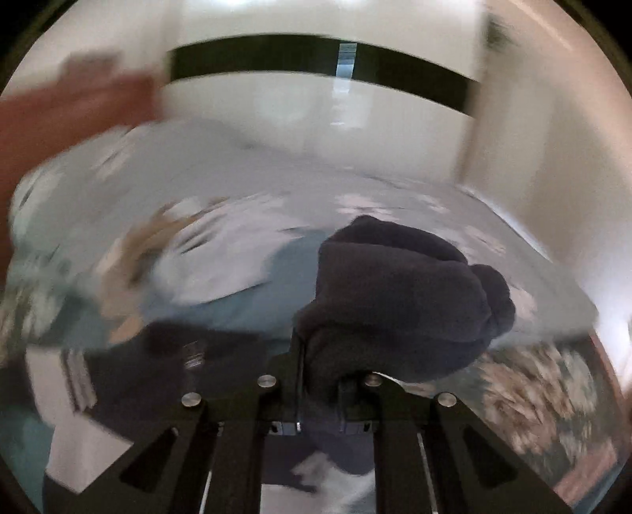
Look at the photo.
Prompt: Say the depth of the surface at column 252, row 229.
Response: The depth of the surface at column 252, row 229 is 446mm.

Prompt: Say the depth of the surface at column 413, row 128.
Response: The depth of the surface at column 413, row 128 is 1349mm.

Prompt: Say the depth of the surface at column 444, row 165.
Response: The depth of the surface at column 444, row 165 is 1490mm.

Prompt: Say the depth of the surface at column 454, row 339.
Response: The depth of the surface at column 454, row 339 is 98mm.

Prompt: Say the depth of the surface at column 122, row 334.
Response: The depth of the surface at column 122, row 334 is 273mm.

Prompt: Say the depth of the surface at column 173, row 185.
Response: The depth of the surface at column 173, row 185 is 753mm.

